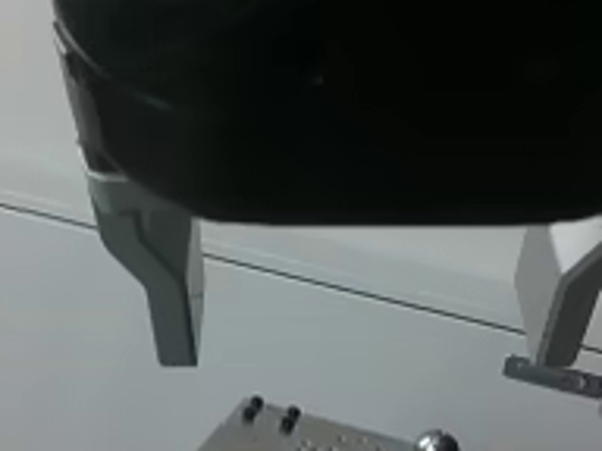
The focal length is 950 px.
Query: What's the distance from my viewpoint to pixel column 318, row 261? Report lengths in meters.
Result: 1.255
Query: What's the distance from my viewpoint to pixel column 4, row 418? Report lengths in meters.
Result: 1.298
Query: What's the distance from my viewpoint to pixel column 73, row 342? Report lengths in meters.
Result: 1.266
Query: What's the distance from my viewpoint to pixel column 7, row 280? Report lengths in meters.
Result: 1.270
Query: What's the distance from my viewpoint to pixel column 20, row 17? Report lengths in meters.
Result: 1.500
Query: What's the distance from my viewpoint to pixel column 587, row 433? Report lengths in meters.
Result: 1.158
